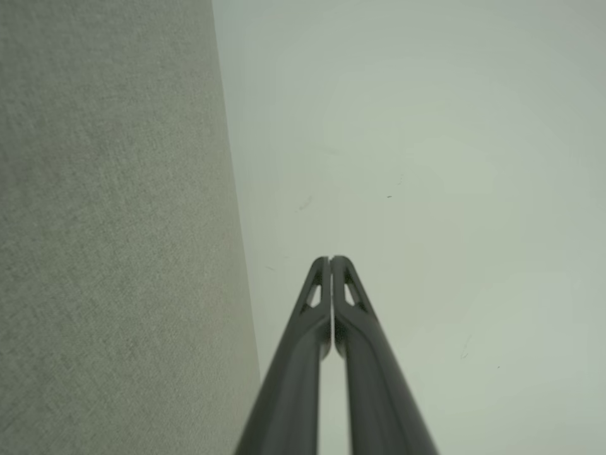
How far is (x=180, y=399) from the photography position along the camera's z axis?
0.785ft

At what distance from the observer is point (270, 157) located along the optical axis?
0.58 m

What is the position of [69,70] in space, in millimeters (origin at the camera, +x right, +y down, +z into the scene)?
(-108, -73, 147)

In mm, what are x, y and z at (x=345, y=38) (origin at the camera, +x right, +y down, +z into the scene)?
(67, -299, 491)

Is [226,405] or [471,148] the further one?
[471,148]

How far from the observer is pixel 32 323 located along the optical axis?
0.13 metres

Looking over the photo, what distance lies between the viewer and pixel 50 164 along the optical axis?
13.8 cm

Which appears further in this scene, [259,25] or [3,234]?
[259,25]

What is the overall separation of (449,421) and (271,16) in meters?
0.97

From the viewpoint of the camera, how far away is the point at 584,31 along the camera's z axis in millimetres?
429

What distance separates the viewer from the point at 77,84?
151 mm

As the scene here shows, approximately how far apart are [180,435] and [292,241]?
0.45m

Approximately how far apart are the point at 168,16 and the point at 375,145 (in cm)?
40.0

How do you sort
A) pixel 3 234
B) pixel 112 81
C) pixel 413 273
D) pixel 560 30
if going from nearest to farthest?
pixel 3 234, pixel 112 81, pixel 560 30, pixel 413 273

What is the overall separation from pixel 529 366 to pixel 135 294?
0.94 m

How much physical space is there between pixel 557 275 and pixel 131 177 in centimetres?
78.6

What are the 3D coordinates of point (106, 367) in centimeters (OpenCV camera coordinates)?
(-10.7, 7.6, 16.7)

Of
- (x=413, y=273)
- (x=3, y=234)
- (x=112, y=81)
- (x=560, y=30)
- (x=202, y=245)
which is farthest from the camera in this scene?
(x=413, y=273)

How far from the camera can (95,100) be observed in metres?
0.16

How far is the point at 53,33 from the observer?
13.8 centimetres

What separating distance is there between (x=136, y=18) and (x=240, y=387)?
37.9cm

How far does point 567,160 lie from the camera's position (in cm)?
49.9

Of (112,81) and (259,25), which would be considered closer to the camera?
(112,81)
